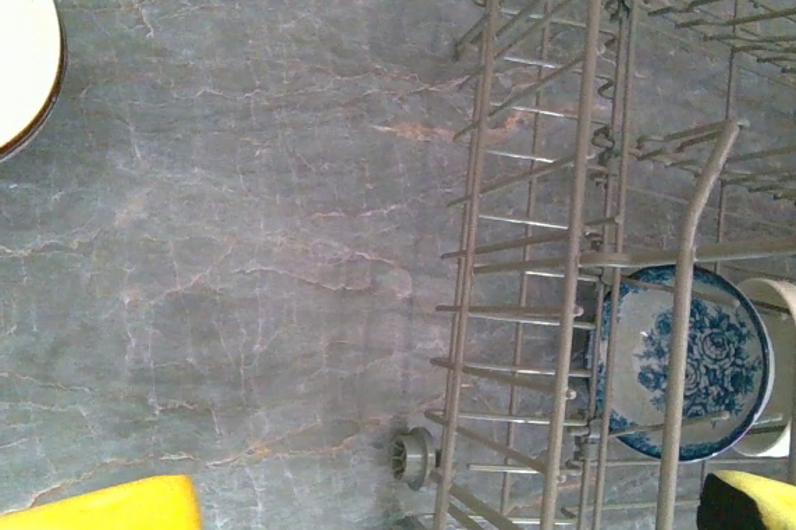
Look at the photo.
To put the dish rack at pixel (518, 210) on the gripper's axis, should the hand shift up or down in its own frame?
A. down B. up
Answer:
A. down
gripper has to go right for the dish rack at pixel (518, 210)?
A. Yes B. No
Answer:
A. Yes
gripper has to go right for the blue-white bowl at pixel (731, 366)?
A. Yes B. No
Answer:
A. Yes
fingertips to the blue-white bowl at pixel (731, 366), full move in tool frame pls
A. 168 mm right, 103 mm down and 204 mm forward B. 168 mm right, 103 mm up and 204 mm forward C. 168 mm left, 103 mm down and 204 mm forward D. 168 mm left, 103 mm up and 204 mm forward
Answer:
A. 168 mm right, 103 mm down and 204 mm forward
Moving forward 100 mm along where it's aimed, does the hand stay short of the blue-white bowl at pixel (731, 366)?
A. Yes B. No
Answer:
A. Yes
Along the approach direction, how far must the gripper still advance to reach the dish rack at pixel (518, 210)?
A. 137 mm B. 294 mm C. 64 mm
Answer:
B. 294 mm
